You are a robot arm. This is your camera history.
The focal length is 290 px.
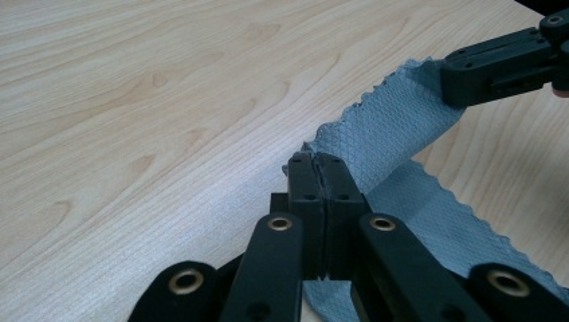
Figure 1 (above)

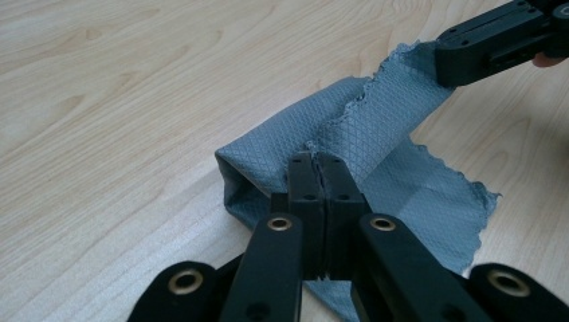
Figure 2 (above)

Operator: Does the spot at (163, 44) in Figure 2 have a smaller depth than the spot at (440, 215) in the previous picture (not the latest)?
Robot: no
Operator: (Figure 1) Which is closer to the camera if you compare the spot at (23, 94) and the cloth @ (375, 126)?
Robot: cloth @ (375, 126)
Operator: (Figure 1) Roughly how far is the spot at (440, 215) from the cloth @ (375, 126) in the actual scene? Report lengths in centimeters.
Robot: 10.0
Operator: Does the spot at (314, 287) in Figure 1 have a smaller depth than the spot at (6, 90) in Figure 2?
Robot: yes
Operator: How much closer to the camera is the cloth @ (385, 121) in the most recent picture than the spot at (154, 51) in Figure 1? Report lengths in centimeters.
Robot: 11.5
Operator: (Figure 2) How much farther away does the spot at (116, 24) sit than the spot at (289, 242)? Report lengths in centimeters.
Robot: 17.0
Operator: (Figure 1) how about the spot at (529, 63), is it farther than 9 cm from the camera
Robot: yes
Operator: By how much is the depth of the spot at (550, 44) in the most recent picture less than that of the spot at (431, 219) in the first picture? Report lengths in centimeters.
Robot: 6.0
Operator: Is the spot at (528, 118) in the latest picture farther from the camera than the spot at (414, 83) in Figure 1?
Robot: yes
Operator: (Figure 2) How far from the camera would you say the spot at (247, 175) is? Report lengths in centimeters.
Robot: 10.7
